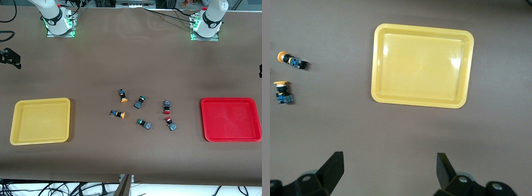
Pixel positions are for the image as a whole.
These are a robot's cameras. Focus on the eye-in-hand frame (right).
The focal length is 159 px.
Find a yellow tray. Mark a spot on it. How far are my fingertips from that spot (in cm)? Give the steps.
Where the fingertips would meet: pixel (391, 156), depth ≈ 16.4 cm
Yellow tray: pixel (421, 27), depth ≈ 52.4 cm
Forward = object depth − fingertip depth = 52.4 − 16.4 = 36.0 cm
Right of the fingertips ≈ 7.5 cm
Down from the fingertips ≈ -29.6 cm
Total distance = √(forward² + right² + down²) = √(36.0² + 7.5² + (-29.6)²) = 47.2 cm
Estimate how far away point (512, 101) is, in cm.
57.8
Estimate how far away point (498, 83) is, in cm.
57.0
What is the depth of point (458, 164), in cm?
60.7
